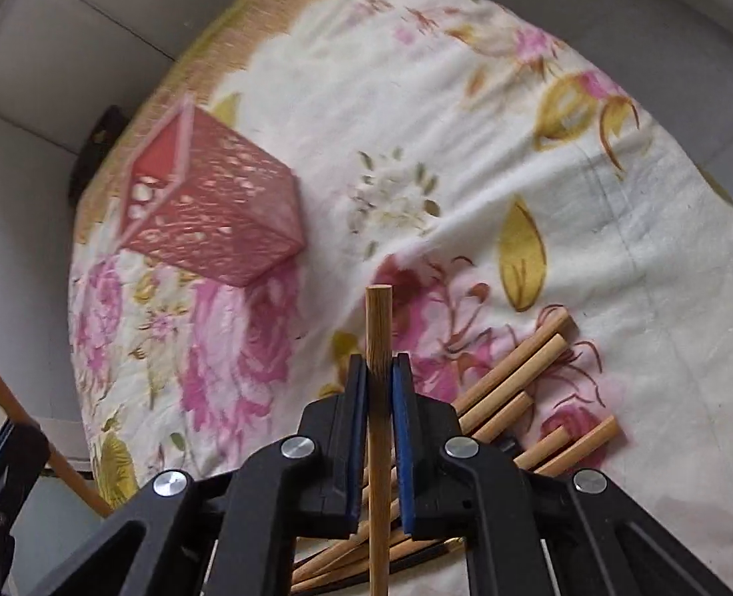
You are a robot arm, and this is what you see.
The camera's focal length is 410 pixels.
Quick one: depth of the spot at pixel (573, 400)? Answer: Approximately 0.151 meters.
Would the spot at pixel (405, 235) be farther from the viewpoint than the spot at pixel (598, 318)? (yes/no) Answer: yes
Depth of the spot at pixel (453, 272) from the viewer? Answer: 0.195 meters, roughly.
Tell me how far into the scene the spot at pixel (349, 558) sits, measured from the camera. Answer: About 0.185 meters from the camera.
Under 0.09 meters from the camera, the spot at pixel (634, 252)? (yes/no) Answer: no
